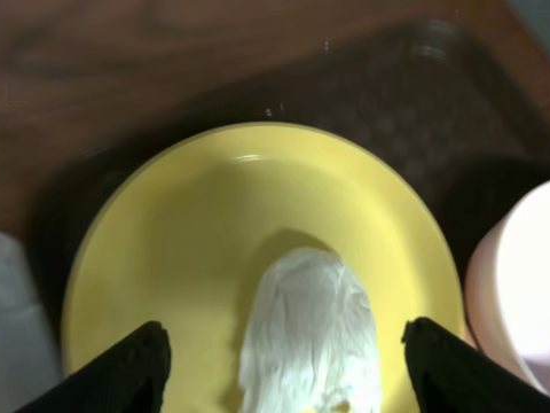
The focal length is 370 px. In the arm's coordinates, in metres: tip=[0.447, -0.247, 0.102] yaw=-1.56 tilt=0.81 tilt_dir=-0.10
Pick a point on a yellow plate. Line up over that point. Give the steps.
Yellow plate: pixel (264, 188)
Spot straight below the gripper: (261, 341)
Error right in the image ~ 0.001 m
Error up in the image ~ 0.082 m
Image right, in the arm's axes = (cos(yaw), sin(yaw)) = (cos(-1.56), sin(-1.56)) = (0.011, -1.000)
Image up, in the arm's axes = (-sin(yaw), cos(yaw)) = (1.000, 0.011)
Move = error right * image right + error up * image up = 0.001 * (0.011, -1.000) + 0.082 * (1.000, 0.011) = (0.082, 0.000) m
Goal = tip + move = (0.447, -0.247) + (0.082, 0.000) = (0.529, -0.247) m
Distance to move = sqrt(0.082**2 + 0.000**2) = 0.082 m
Lined up to begin with (within 0.02 m)? 0.082 >= 0.02, so no
